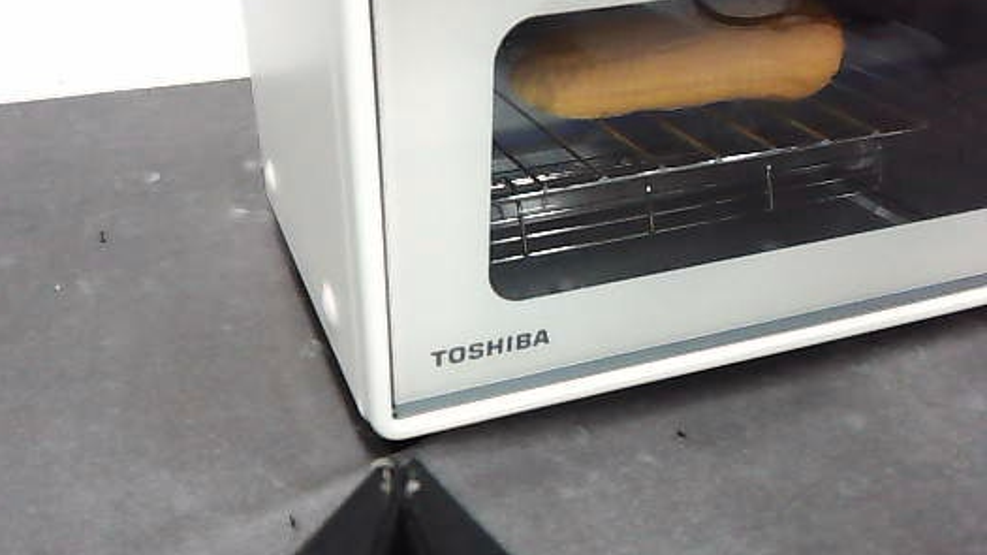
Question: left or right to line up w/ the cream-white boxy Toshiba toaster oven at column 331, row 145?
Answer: Left

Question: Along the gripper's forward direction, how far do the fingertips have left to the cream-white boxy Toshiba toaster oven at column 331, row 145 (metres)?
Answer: About 0.14 m

